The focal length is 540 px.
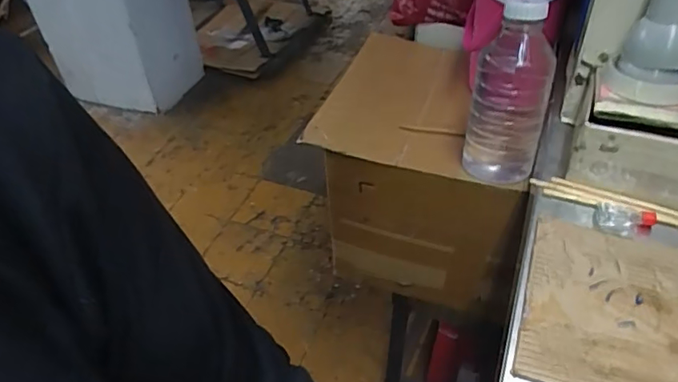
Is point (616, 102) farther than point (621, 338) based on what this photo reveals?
Yes

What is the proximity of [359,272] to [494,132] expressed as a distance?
14.58 inches

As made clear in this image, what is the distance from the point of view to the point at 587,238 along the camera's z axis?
0.507 metres

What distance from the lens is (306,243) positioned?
1608mm

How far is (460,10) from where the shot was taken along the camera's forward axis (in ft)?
3.168

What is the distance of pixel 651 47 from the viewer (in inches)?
20.15

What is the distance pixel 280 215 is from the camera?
1.712 m

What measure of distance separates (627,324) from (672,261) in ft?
0.348

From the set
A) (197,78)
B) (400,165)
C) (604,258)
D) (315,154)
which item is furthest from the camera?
(197,78)

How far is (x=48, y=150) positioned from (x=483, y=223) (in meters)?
0.660

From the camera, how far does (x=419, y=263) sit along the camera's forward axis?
854mm

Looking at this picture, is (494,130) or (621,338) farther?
(494,130)

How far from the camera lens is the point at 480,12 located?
2.696ft

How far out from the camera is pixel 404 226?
2.669 ft

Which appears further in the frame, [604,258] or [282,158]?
[282,158]

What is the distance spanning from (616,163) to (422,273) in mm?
402

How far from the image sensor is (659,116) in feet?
1.628

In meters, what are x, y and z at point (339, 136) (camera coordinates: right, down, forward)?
(0.001, -0.081, 0.800)

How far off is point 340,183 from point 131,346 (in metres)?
0.645

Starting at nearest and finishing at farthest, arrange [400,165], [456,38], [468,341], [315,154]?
[400,165]
[456,38]
[468,341]
[315,154]

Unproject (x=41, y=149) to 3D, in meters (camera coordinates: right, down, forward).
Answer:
(-0.085, -0.012, 0.154)

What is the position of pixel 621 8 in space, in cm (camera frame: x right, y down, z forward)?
(30.0, -19.3, 56.7)

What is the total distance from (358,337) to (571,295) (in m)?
1.000
